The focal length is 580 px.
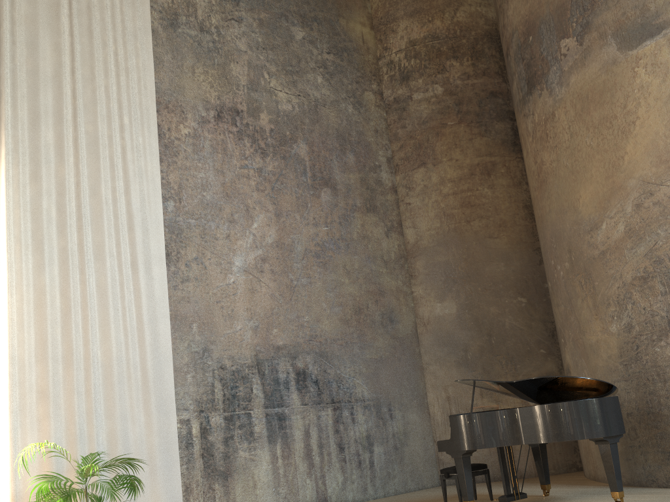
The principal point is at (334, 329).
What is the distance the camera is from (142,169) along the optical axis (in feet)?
21.9

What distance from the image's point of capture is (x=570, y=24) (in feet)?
21.7

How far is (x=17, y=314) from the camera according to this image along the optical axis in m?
5.57

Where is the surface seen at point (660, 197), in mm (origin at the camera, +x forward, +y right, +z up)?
(5732, 3245, 1307)

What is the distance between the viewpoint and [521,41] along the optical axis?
758cm

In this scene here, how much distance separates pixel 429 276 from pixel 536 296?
5.29 feet

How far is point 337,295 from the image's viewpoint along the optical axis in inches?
319

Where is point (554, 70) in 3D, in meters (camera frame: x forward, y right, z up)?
(6.91, 2.64, 3.11)

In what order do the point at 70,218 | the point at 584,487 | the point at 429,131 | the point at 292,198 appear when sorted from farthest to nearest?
1. the point at 429,131
2. the point at 292,198
3. the point at 584,487
4. the point at 70,218

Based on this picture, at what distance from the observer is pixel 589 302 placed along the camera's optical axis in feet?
21.6

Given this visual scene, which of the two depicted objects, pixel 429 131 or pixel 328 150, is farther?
pixel 429 131

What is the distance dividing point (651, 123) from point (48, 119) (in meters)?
6.27

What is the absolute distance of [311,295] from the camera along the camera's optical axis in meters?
7.83

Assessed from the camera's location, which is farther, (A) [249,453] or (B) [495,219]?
(B) [495,219]

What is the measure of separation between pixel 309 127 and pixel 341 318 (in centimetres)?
291

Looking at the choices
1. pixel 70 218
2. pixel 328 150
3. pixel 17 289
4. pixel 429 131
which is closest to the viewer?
pixel 17 289

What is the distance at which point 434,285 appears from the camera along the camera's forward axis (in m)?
8.83

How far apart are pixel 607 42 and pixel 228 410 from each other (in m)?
5.87

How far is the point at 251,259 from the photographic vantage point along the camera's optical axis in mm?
7413

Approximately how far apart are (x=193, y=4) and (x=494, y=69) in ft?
15.7

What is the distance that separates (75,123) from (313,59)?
4059mm

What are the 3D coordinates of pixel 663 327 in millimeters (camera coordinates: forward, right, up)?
(5700, 3259, 15)

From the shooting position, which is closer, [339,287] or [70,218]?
[70,218]
